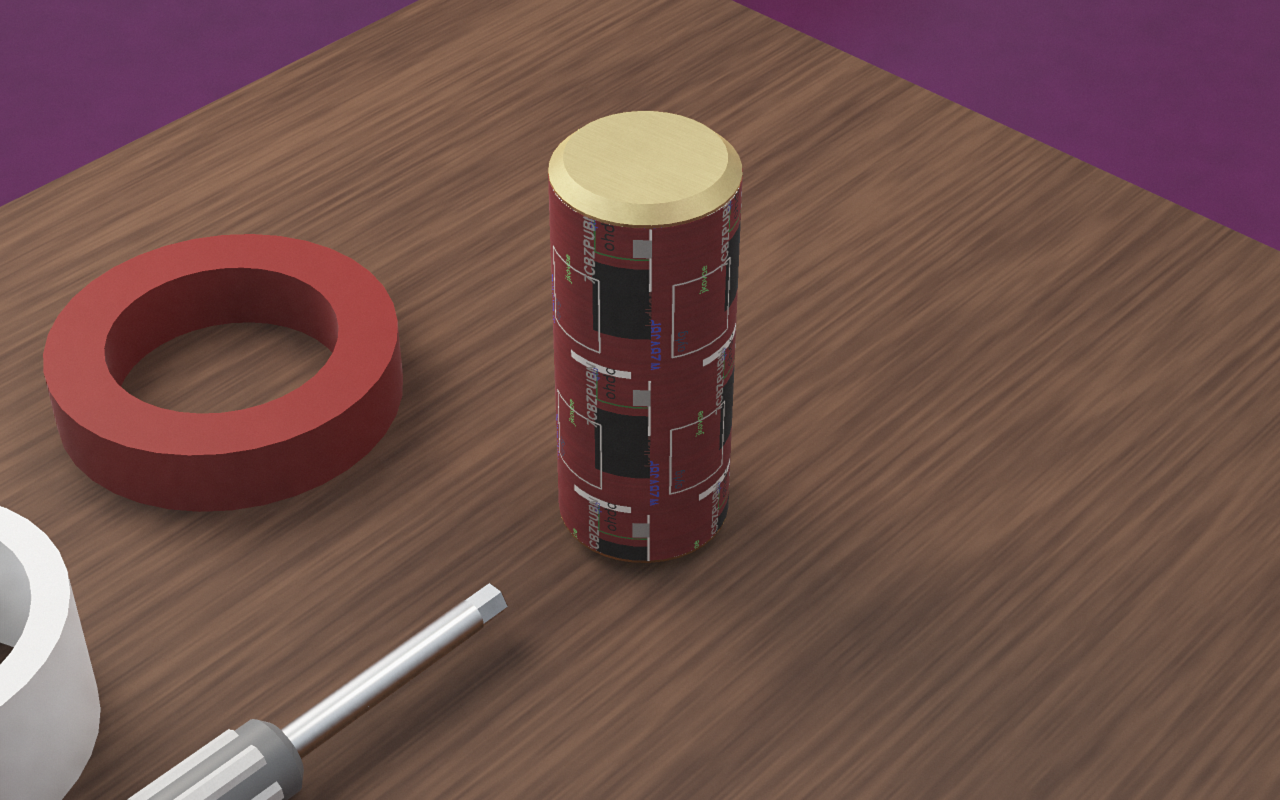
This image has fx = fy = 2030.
Q1. Compute the depth difference, the point at <94, 389> minus the point at <656, 219>.
A1. 11.2 centimetres

Q2. The can at <644, 331> — depth?
A2. 55.8 centimetres

Q3. How far are the point at <496, 611> and the can at <644, 331> from each other?
A3. 9.6 centimetres

